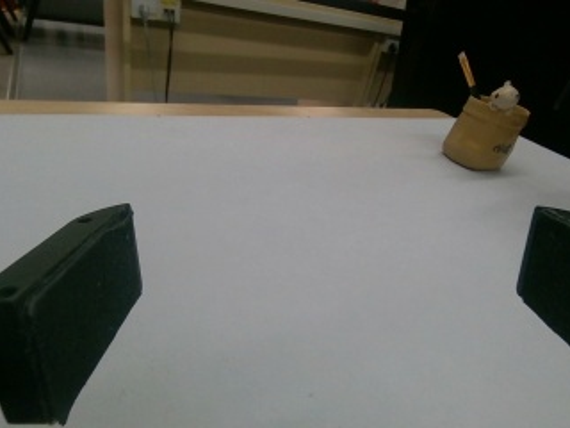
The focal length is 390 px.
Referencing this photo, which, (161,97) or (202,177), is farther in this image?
(161,97)

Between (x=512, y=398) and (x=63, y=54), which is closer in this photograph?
(x=512, y=398)

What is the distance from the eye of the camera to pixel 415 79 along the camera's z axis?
4.778 ft

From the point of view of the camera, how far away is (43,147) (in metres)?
0.316

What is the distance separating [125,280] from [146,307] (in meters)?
0.127

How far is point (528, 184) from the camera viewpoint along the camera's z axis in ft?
1.518

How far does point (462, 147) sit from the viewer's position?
467mm

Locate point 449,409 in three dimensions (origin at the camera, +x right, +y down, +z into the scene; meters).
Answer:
(0.079, 0.094, 0.184)

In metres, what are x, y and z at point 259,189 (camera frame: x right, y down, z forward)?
(-0.022, -0.020, 0.327)

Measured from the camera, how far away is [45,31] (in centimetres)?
335.9

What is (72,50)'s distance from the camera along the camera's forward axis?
3.001m

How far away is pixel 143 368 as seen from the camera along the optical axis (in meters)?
0.173

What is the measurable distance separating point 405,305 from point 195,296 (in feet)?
0.420

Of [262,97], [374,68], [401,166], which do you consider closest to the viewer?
[401,166]

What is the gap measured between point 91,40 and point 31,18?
459mm

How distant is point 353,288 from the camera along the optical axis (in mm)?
246

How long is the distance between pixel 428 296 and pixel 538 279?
0.566ft
